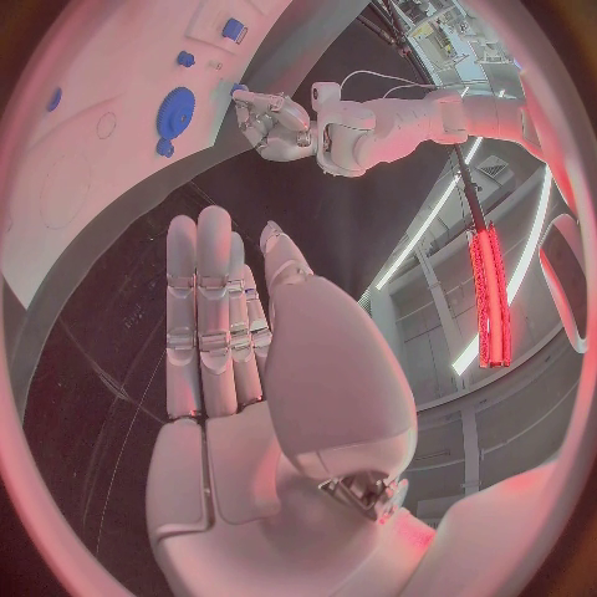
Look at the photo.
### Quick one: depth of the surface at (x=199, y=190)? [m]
0.79 metres

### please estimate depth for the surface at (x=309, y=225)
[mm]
1067 millimetres

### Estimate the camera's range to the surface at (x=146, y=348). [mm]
503 millimetres

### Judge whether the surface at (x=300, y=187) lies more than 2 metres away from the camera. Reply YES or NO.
NO

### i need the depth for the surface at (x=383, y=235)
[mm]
1162 millimetres

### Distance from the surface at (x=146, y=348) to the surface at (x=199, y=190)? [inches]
28 inches

